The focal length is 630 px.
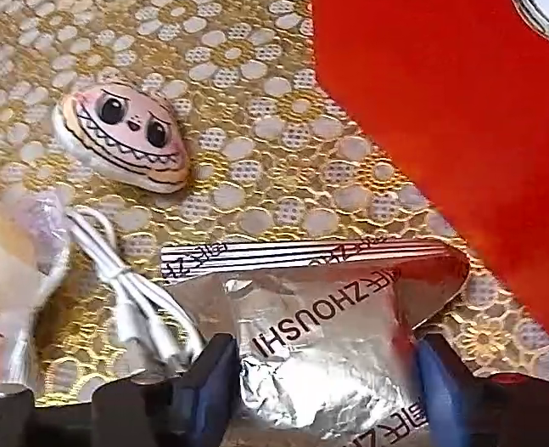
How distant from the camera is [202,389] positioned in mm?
114

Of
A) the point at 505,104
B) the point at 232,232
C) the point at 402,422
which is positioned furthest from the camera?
the point at 232,232

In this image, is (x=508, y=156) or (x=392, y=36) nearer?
(x=508, y=156)

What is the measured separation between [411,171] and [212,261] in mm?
94

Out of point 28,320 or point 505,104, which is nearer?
point 505,104

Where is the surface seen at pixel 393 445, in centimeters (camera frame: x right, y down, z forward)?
(2.5, 4.9, 13.3)

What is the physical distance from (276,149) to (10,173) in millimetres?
113

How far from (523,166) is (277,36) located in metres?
0.155

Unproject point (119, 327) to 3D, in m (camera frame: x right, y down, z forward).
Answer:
(-0.049, 0.033, 0.196)

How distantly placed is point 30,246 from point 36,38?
0.156 meters

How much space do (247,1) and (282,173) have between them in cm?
11.1

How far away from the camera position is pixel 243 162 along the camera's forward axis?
0.244 meters

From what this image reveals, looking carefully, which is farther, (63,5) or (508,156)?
(63,5)

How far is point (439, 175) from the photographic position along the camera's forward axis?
0.686ft

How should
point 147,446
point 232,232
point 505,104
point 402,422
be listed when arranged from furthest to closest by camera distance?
point 232,232, point 505,104, point 402,422, point 147,446

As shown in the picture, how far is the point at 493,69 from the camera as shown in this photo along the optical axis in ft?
0.511

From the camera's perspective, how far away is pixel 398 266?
16.1cm

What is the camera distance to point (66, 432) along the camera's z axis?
0.305 ft

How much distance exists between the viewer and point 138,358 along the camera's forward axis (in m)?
0.190

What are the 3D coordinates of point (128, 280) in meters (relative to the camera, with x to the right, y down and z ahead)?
(-0.049, 0.019, 0.208)

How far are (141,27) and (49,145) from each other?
0.259ft

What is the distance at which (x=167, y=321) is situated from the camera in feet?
0.654

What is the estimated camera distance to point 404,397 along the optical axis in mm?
137
